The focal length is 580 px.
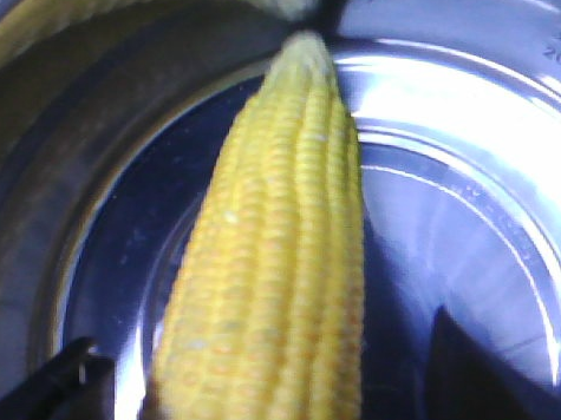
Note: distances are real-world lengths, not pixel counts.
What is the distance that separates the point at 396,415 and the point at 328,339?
60mm

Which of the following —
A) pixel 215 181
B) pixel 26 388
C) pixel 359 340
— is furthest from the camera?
pixel 215 181

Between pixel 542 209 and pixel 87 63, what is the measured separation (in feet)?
0.447

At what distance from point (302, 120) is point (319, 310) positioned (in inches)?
2.18

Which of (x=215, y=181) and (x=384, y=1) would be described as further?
(x=384, y=1)

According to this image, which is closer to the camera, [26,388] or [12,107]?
[26,388]

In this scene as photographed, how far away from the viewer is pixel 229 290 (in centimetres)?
11.1

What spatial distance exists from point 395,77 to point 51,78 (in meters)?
0.101

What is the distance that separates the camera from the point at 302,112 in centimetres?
15.1

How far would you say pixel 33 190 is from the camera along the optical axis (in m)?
0.166

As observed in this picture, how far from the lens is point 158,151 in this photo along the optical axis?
184 millimetres

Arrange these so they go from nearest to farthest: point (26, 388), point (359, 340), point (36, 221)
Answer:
1. point (26, 388)
2. point (359, 340)
3. point (36, 221)

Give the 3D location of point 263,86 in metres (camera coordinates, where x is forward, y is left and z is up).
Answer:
(0.165, 0.005, 0.035)

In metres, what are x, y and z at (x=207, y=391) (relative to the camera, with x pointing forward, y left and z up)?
(0.098, 0.012, -0.031)

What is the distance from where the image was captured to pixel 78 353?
102 millimetres

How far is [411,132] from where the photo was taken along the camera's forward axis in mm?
183

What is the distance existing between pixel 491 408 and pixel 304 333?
0.111ft

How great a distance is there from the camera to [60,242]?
0.568 ft

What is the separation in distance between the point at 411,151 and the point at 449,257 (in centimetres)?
3.5

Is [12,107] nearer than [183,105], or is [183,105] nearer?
[12,107]

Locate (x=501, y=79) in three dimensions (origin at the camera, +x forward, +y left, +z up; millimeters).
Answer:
(177, -65, 39)

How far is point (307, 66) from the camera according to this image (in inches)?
6.56

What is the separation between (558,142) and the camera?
0.565 ft
